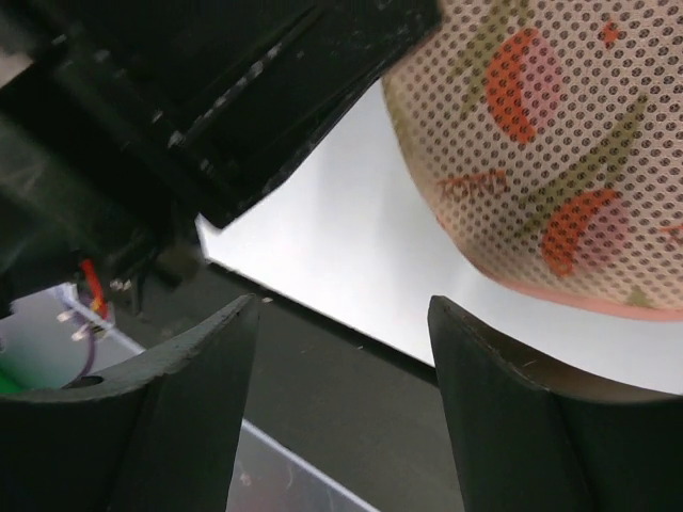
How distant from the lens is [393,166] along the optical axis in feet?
0.657

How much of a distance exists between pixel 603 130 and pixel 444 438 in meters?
0.173

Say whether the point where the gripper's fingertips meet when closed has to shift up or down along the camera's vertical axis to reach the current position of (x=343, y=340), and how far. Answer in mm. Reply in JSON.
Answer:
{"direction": "down", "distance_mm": 31}

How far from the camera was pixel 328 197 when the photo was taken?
0.226 m

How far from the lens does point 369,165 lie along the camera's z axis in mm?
207

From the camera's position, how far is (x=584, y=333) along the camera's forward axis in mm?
176

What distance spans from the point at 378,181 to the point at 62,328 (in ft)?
1.426

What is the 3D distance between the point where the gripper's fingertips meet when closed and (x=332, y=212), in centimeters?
8.9

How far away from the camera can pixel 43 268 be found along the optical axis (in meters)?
0.363

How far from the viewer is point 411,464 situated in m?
0.246

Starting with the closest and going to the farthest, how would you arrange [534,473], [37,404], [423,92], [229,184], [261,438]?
[37,404], [534,473], [229,184], [423,92], [261,438]

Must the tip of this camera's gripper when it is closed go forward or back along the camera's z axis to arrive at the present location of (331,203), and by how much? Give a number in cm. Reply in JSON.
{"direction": "forward", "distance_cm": 7.6}

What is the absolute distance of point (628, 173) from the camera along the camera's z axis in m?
0.128

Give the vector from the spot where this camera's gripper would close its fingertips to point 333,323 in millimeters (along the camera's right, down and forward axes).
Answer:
(-6, 22, 99)

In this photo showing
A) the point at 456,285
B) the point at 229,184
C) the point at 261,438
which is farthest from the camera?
the point at 261,438

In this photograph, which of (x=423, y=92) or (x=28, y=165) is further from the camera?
(x=423, y=92)

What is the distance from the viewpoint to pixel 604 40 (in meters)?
0.121

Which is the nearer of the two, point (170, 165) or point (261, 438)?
point (170, 165)

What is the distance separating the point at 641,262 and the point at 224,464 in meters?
0.143

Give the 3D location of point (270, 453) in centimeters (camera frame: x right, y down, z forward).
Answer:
(-5.8, 14.9, 31.8)

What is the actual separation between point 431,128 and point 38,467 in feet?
0.482

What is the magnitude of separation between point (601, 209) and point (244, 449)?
309 millimetres

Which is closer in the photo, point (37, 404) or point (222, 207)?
point (37, 404)

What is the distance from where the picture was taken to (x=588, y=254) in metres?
0.143

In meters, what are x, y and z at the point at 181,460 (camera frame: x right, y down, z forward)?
(-0.033, 0.041, 0.083)

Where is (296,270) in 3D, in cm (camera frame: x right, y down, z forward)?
(-3.1, 0.7, 25.5)

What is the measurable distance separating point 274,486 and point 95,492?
0.306 metres
